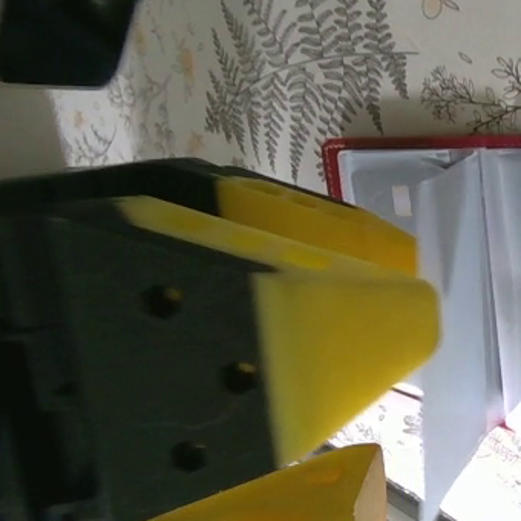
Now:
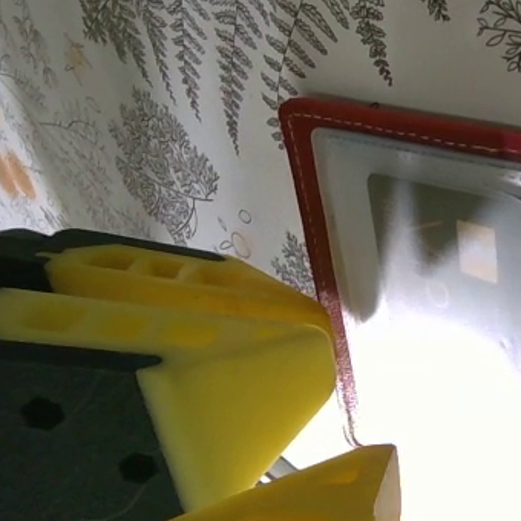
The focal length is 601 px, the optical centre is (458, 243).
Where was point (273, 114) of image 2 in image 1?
[319, 160]
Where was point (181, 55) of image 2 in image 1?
[267, 133]
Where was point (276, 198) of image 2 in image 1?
hidden
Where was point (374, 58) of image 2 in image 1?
[374, 121]
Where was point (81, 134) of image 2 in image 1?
hidden
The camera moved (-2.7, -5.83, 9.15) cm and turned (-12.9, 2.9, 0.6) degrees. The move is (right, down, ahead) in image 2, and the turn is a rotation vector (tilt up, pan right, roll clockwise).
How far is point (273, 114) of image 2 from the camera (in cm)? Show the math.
In image 1: (319, 160)
Lens distortion: small
With the camera's turn undone = (319, 160) rotated by (12.9, -2.9, -0.6) degrees = (275, 15)
Disparity in y = 15 - 114 = -99 px
Pixels from centre = 15 - 243 = -228 px
Depth = (focal length * move down - pixels from centre * move ahead) / disparity = (601 * (-5.83) - (-228) * 9.15) / (-99) = (-3503.83 - (-2086.2)) / (-99) = -1417.63 / (-99) = 14.3 cm
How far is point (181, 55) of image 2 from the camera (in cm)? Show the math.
In image 1: (267, 133)
Lens distortion: small
With the camera's turn undone = (267, 133) rotated by (12.9, -2.9, -0.6) degrees = (216, -17)
Disparity in y = -17 - 55 = -72 px
Pixels from centre = -17 - 243 = -260 px
Depth = (focal length * move down - pixels from centre * move ahead) / disparity = (601 * (-5.83) - (-260) * 9.15) / (-72) = (-3503.83 - (-2379)) / (-72) = -1124.83 / (-72) = 15.6 cm
